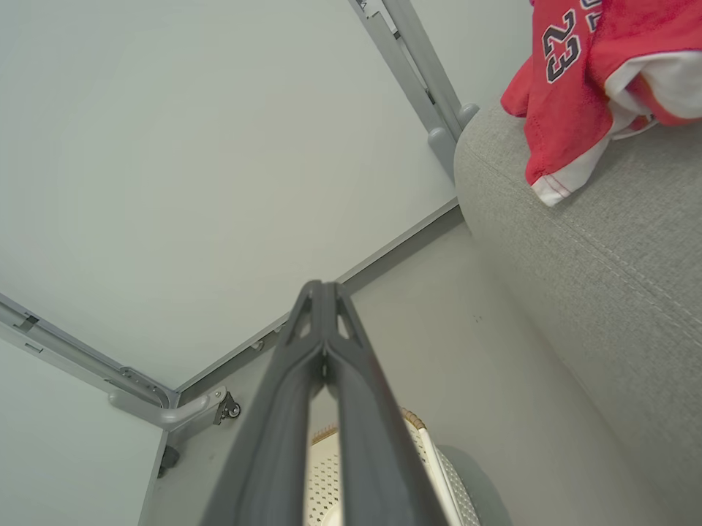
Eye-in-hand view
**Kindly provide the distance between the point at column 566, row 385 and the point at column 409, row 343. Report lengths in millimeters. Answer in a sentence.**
As the crow flies, the point at column 566, row 385 to the point at column 409, row 343 is 268 millimetres.

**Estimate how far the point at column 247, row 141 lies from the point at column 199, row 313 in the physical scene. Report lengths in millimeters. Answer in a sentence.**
The Euclidean distance from the point at column 199, row 313 to the point at column 247, row 141 measures 443 millimetres.

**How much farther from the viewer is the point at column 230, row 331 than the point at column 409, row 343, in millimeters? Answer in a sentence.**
The additional distance from the camera to the point at column 230, row 331, beyond the point at column 409, row 343, is 187 millimetres.

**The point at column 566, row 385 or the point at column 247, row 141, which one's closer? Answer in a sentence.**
Looking at the point at column 247, row 141 and the point at column 566, row 385, the camera sits closer to the point at column 566, row 385.

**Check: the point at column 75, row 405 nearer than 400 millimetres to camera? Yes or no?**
no

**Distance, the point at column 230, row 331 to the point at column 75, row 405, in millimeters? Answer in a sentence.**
A string stretched from the point at column 230, row 331 to the point at column 75, row 405 would measure 371 millimetres.

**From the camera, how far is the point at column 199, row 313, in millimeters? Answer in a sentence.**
From the viewpoint of this photo, the point at column 199, row 313 is 852 millimetres away.

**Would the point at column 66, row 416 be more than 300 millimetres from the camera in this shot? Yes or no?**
yes

